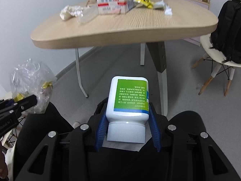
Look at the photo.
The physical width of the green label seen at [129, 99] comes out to 3.0 centimeters.
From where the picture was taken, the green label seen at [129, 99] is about 9.8 centimeters away.
